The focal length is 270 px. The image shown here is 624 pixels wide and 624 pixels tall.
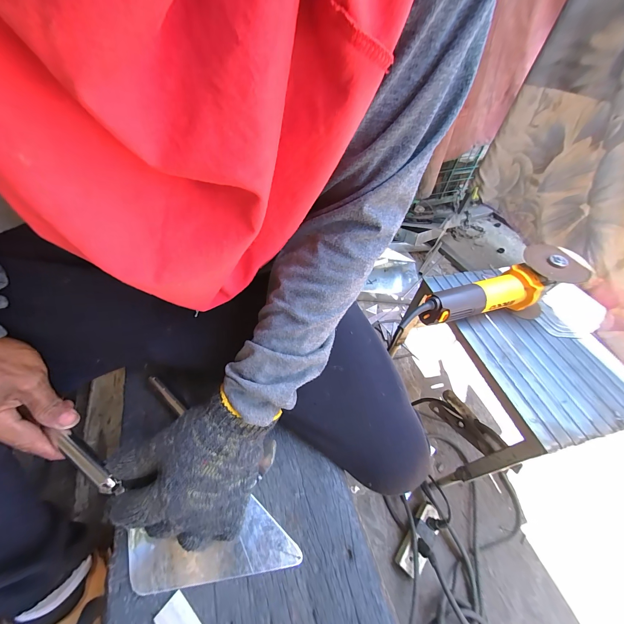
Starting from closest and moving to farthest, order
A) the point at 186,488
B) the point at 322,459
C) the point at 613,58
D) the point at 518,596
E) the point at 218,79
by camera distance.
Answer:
the point at 218,79 < the point at 186,488 < the point at 322,459 < the point at 518,596 < the point at 613,58

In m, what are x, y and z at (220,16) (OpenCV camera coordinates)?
(-0.039, -0.126, 0.116)

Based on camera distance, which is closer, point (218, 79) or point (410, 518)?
point (218, 79)

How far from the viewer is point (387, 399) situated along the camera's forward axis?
0.324m

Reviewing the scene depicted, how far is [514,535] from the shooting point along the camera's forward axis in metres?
0.620

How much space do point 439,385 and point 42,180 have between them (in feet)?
3.071

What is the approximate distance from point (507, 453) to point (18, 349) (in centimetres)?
64.6

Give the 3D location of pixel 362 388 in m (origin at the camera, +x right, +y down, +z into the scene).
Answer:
(0.059, 0.090, 0.323)

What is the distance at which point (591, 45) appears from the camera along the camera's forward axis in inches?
32.85

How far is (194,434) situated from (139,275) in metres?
0.152

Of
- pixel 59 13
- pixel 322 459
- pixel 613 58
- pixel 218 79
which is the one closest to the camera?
pixel 59 13

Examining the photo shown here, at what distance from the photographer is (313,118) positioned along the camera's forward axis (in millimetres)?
157

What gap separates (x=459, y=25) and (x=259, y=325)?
0.251 metres

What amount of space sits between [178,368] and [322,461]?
0.230 meters

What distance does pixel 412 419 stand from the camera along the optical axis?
0.334m

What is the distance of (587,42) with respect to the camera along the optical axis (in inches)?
33.03

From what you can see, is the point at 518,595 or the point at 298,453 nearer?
the point at 298,453

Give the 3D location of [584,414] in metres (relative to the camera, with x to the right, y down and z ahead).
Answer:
(0.403, 0.152, 0.402)

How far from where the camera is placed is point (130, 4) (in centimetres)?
9.9

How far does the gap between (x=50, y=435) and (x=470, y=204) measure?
1.871 metres

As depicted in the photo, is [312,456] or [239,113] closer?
[239,113]

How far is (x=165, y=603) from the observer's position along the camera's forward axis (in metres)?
0.246

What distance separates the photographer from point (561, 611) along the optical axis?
1.787 ft
